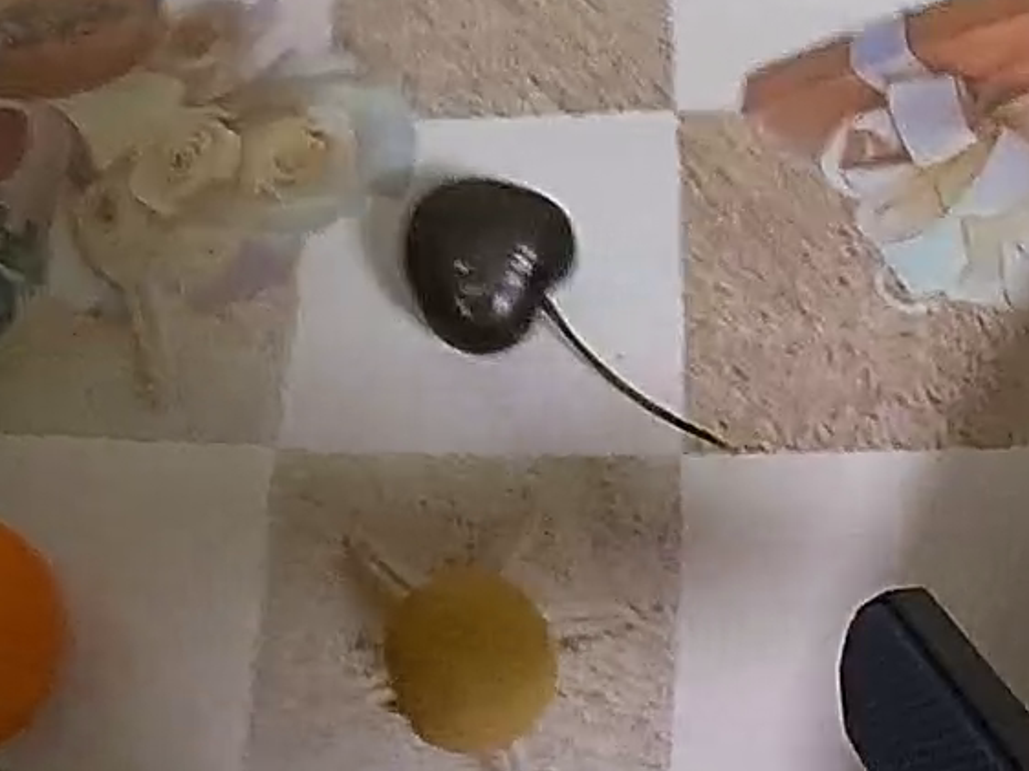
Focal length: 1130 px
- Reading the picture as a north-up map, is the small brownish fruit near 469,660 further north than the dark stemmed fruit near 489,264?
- No.
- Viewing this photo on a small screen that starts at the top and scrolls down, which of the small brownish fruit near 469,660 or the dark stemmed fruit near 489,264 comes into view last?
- The small brownish fruit.
